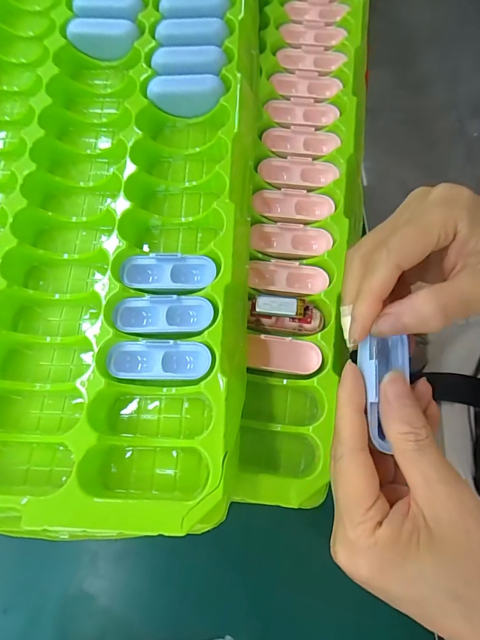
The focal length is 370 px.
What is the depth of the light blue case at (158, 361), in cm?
23.3
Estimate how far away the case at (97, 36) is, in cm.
31.1
